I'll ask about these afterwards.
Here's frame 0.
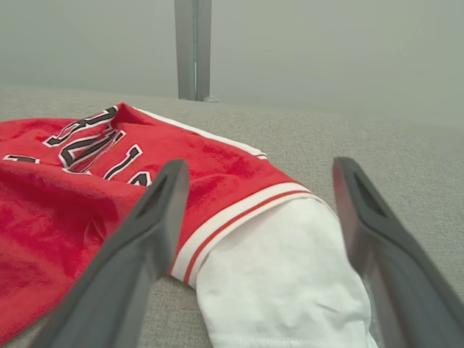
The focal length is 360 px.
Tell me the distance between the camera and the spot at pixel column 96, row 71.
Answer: about 81.9 centimetres
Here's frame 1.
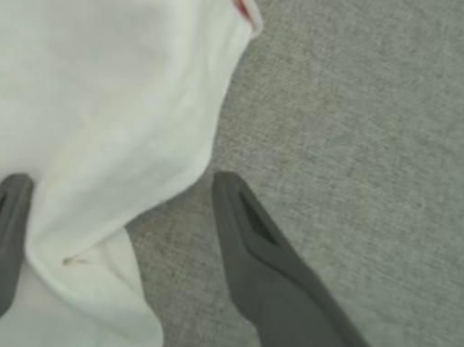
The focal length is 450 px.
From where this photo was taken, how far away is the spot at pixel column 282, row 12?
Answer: about 13.2 centimetres
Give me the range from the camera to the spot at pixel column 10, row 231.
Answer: about 7.6 centimetres
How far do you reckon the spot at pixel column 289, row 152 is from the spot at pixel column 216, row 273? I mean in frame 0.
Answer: about 19.7 centimetres
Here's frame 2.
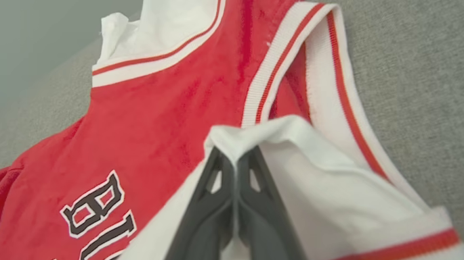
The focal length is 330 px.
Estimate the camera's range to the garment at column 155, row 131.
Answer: about 19.6 centimetres
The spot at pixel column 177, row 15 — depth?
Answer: about 24.1 centimetres
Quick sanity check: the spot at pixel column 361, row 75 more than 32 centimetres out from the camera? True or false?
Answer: false
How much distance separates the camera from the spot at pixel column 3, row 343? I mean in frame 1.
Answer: about 8.4 centimetres
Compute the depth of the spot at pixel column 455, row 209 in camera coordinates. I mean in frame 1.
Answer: about 14.1 centimetres
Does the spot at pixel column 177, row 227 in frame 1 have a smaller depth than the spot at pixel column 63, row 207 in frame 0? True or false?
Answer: true
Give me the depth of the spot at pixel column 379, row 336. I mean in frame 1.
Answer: about 12.4 centimetres
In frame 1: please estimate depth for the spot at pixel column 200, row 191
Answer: about 11.0 centimetres
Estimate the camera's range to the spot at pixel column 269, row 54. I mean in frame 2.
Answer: about 16.7 centimetres
